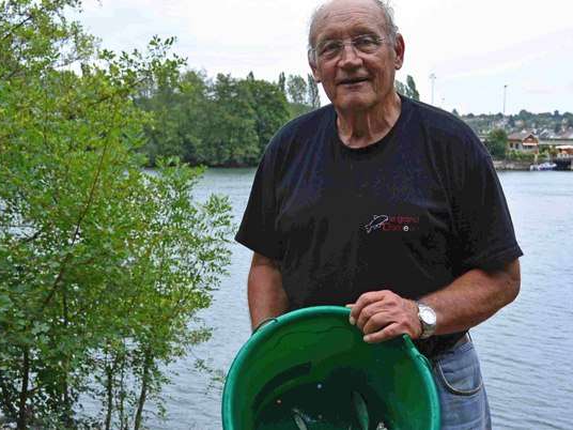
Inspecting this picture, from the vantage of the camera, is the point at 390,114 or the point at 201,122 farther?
the point at 201,122

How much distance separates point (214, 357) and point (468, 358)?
27.5ft

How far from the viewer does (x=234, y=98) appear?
7039 centimetres

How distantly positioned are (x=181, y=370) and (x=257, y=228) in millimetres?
7708

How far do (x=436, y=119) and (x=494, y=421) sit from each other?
315 inches

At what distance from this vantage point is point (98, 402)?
20.8 feet

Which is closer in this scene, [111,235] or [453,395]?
[453,395]

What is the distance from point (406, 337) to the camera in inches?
62.2

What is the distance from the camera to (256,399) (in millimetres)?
1678

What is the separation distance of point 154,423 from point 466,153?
6.53 metres

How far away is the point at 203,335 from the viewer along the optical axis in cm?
559

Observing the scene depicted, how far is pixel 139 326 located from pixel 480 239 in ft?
10.4

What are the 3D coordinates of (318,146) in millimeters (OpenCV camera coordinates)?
(89, -194, 1916)

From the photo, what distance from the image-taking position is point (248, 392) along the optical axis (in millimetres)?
1647

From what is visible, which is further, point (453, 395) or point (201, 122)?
point (201, 122)

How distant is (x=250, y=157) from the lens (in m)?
69.7

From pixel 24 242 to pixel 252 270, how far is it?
9.16 ft

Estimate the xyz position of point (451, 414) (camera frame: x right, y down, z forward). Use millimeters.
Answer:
(437, 528, 1795)

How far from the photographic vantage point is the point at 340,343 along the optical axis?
1.71 metres

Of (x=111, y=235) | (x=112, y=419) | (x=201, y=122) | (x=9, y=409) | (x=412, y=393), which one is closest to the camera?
(x=412, y=393)

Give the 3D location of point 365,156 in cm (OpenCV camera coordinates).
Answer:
(21, -16, 181)

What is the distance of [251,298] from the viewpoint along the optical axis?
205 cm

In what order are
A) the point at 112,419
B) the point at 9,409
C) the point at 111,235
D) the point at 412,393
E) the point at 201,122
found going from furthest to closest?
the point at 201,122 → the point at 112,419 → the point at 9,409 → the point at 111,235 → the point at 412,393
